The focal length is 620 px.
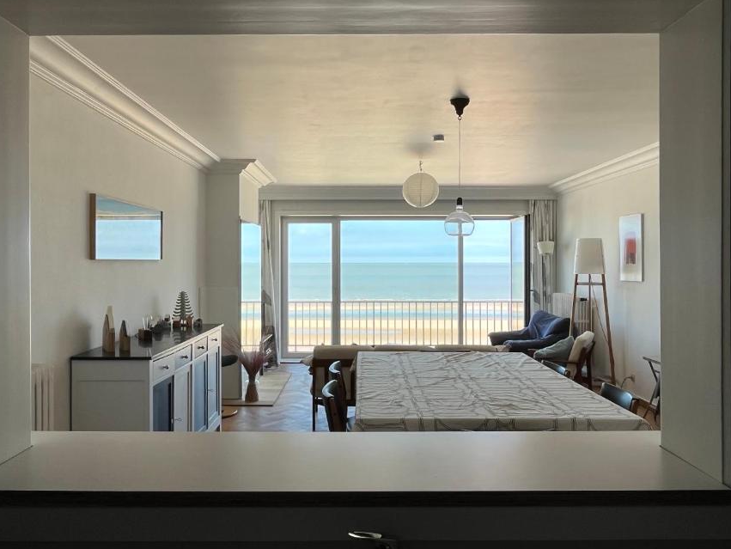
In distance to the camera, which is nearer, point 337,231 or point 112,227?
point 112,227

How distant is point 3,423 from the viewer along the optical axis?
132 cm

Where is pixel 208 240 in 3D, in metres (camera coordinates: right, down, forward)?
(-1.69, -0.37, 6.59)

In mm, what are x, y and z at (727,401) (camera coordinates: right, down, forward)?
(694, 243, 1215)

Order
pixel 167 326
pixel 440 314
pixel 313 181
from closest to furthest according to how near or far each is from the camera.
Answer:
1. pixel 167 326
2. pixel 313 181
3. pixel 440 314

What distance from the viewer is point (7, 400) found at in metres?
1.33

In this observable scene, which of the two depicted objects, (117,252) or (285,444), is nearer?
(285,444)

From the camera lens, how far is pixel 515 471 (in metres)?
1.29

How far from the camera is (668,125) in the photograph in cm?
143

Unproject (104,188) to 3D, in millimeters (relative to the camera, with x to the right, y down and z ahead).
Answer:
(-1687, -555, 3940)

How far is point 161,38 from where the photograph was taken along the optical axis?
9.35ft

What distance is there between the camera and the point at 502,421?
112 inches

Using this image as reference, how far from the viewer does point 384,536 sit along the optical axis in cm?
115

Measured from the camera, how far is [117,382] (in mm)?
3494

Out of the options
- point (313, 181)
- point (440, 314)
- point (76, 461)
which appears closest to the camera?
point (76, 461)

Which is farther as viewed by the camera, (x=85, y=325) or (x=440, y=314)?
(x=440, y=314)

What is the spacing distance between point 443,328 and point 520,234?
189 centimetres

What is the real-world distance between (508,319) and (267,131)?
6214 millimetres

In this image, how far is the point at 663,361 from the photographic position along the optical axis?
4.85ft

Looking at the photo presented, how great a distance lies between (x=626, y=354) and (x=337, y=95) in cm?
471

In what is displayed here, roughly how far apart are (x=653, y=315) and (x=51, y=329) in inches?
210

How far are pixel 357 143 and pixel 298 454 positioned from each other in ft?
14.3

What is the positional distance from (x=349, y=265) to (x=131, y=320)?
5.38 metres
